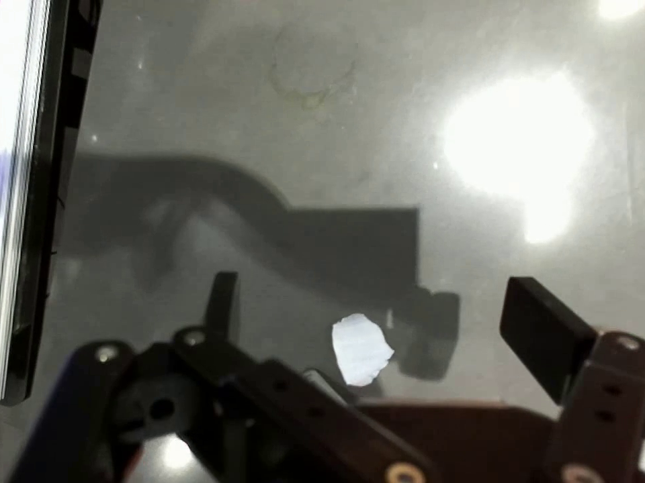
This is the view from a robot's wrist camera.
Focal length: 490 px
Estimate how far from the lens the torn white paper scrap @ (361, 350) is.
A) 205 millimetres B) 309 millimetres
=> B) 309 millimetres
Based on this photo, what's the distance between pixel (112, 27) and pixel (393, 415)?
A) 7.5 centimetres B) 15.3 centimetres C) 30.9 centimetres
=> C) 30.9 centimetres
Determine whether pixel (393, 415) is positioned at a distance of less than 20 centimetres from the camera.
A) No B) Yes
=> B) Yes
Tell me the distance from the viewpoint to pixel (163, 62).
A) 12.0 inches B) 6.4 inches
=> A) 12.0 inches
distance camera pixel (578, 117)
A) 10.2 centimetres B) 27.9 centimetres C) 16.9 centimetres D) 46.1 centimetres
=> B) 27.9 centimetres
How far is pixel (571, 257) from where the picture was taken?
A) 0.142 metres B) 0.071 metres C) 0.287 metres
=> C) 0.287 metres
